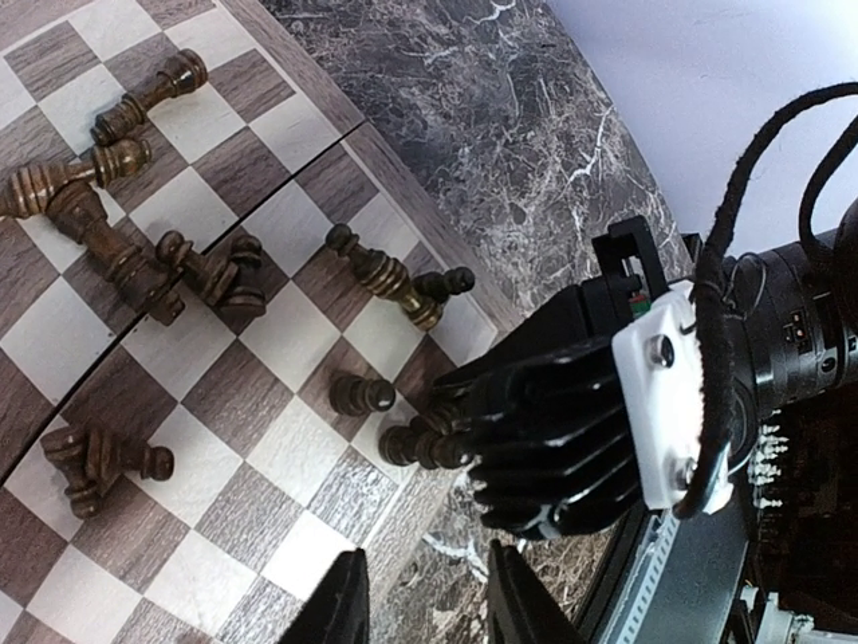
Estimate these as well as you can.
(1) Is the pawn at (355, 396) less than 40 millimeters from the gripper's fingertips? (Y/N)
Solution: N.
